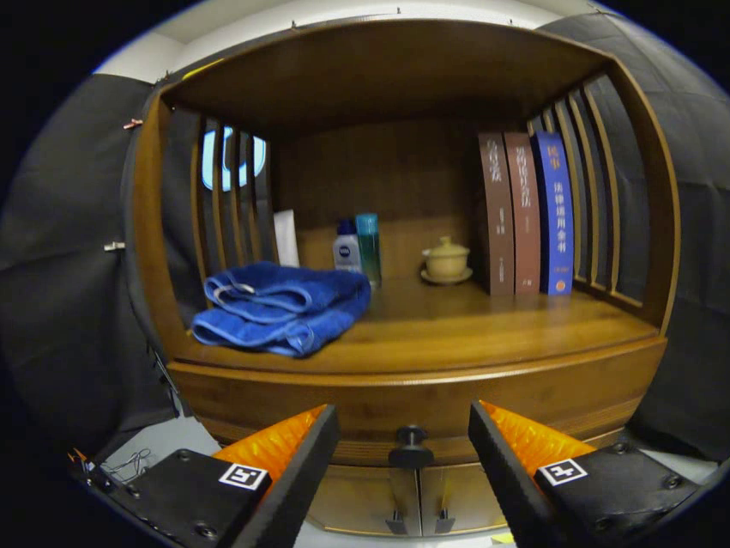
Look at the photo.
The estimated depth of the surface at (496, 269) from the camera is 35cm.
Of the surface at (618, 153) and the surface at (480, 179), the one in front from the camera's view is the surface at (480, 179).
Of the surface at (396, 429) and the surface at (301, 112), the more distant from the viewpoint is the surface at (301, 112).
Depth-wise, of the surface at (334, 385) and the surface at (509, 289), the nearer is the surface at (334, 385).
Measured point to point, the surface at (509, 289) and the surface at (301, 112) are 47cm apart.
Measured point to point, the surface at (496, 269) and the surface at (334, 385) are 28cm apart.
